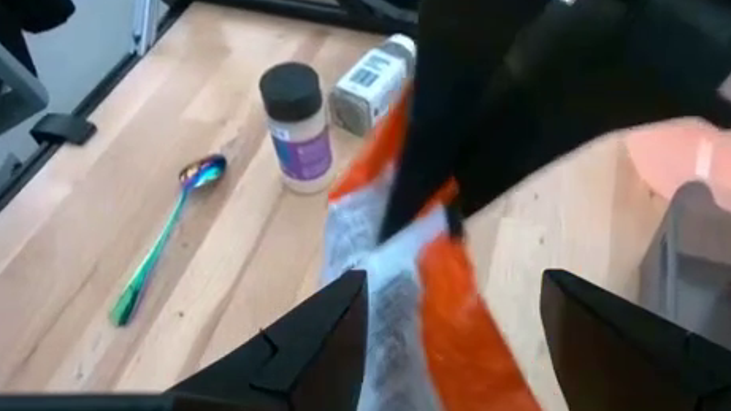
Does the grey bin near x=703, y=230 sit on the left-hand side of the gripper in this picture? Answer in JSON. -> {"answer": false}
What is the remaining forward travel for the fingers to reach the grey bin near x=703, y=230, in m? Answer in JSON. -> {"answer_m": 0.257}
